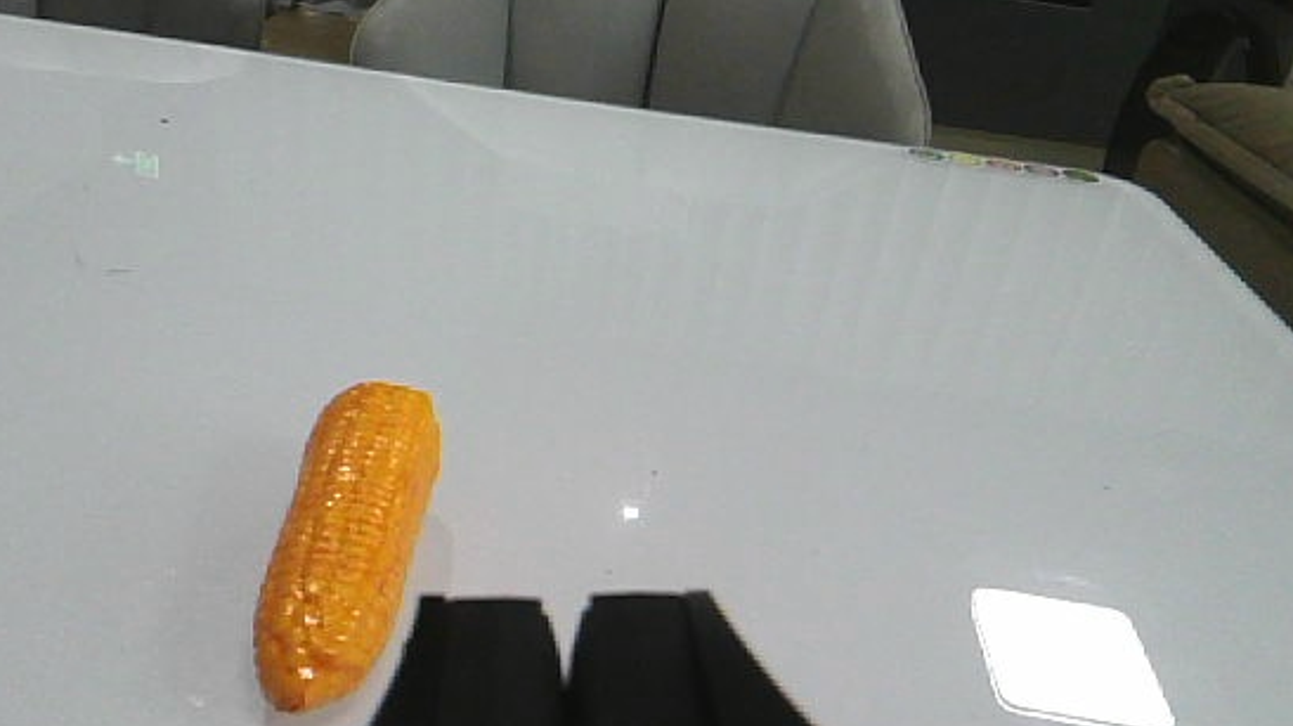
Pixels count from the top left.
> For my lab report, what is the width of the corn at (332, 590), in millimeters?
I'd put it at 38mm.
